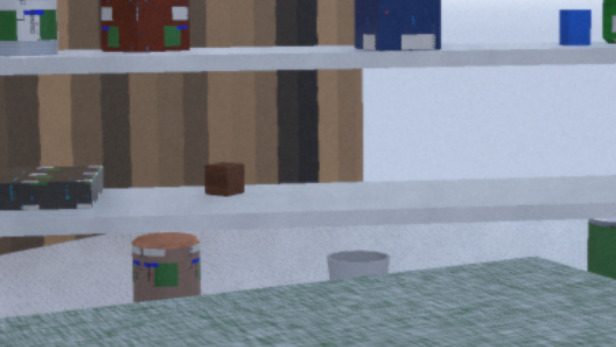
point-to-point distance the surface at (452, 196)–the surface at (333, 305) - 1.5 ft
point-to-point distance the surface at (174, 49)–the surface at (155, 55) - 0.3 ft
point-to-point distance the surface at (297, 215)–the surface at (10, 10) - 1.1 ft
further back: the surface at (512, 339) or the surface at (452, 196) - The surface at (452, 196)
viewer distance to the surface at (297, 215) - 4.1 ft
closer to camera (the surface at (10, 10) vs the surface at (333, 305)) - The surface at (333, 305)
